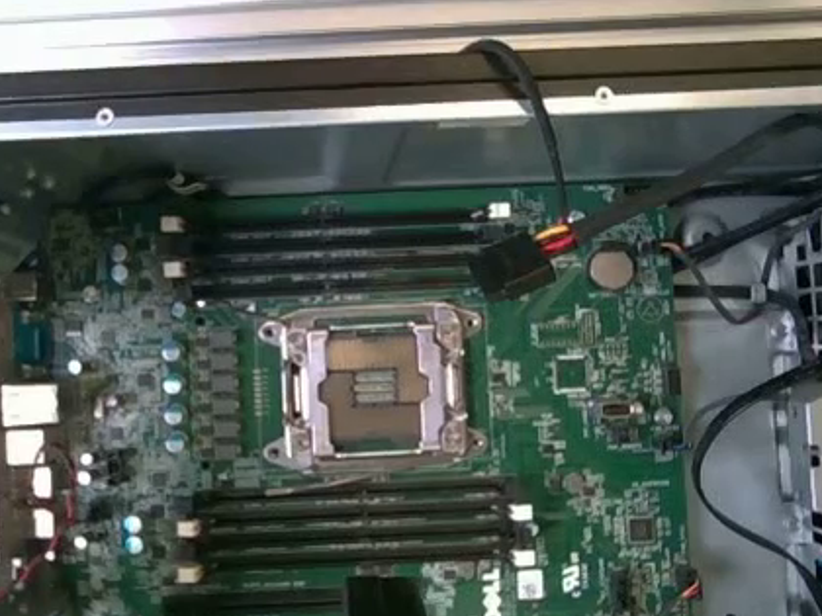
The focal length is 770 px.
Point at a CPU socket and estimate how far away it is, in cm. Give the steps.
Location: (370, 370)
Edge pixels: (282, 391), (464, 385)
Size in the image = √((464 − 282)² + (391 − 385)²) = 182 px
Physical size ≈ 8.4 cm
Depth = focal length × physical size / size in the image = 770 × 8.4 / 182 = 35.5 cm
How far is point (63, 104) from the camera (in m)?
0.213
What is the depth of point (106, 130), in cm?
21.3
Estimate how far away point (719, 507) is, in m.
0.361
